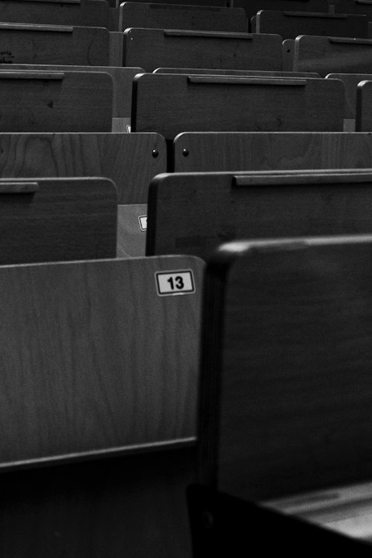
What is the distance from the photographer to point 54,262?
3.51ft

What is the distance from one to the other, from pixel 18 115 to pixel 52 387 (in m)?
1.20

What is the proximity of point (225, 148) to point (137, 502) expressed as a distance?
3.47ft

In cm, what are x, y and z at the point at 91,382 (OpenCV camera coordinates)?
(-8, 9, 102)

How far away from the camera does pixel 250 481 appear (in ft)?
2.13

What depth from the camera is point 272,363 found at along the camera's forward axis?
0.65 meters

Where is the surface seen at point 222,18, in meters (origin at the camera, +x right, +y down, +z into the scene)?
(0.12, -0.83, 3.90)

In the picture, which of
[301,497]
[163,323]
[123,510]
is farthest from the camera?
[163,323]

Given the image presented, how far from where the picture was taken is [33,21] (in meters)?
3.57

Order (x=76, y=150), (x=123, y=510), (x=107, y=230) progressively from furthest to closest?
1. (x=76, y=150)
2. (x=107, y=230)
3. (x=123, y=510)

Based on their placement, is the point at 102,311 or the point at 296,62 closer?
the point at 102,311

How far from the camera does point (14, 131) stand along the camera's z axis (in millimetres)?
2104

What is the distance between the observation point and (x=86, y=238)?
138 centimetres

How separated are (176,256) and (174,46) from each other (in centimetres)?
215

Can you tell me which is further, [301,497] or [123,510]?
[123,510]

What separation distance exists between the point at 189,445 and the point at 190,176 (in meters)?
0.63

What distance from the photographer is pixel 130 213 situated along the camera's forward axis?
1.76m

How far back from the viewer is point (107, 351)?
3.40 ft

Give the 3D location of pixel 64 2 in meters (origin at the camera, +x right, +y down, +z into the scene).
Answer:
(-0.37, -0.84, 3.70)

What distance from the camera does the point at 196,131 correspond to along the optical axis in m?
2.18

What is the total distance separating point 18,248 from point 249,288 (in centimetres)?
72

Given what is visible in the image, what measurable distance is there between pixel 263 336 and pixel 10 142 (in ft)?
3.76
